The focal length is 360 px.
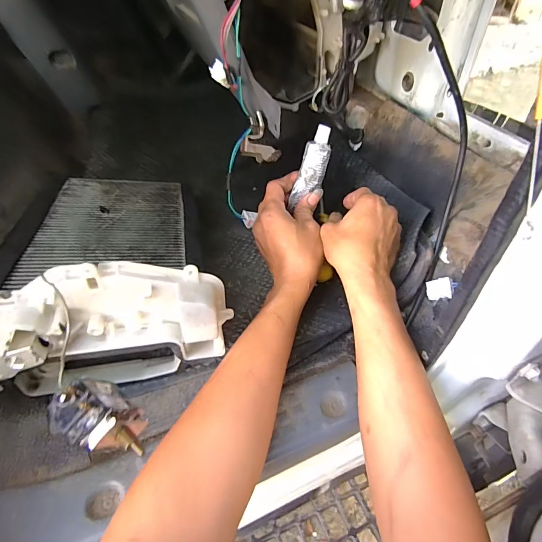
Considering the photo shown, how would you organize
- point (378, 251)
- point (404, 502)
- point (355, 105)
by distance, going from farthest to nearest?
point (355, 105)
point (378, 251)
point (404, 502)

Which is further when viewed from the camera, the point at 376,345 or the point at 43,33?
the point at 43,33

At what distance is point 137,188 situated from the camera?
54.9 centimetres

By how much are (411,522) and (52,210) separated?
1.647 feet

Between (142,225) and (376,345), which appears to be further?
(142,225)

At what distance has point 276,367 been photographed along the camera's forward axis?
0.336 meters

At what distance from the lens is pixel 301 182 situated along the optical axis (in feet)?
1.447

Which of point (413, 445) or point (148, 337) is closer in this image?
point (413, 445)

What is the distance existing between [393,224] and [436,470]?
0.242 metres

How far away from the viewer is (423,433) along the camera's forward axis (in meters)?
0.281

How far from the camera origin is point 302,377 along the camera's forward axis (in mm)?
390

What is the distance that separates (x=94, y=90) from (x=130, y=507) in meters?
0.754

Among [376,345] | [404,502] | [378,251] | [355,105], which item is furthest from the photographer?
[355,105]

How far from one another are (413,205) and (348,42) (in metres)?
0.221

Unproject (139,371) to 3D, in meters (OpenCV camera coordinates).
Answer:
(-0.134, 0.106, 0.381)

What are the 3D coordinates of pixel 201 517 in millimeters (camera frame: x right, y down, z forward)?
(-46, 171, 244)

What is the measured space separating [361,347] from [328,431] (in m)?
0.089

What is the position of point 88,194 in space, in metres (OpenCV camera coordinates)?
(-0.246, -0.103, 0.516)

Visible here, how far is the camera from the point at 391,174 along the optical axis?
55.0 centimetres

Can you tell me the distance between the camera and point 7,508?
287mm

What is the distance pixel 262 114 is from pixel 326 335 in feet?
0.983

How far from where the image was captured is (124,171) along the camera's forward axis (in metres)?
0.654

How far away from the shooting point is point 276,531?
1.698 ft
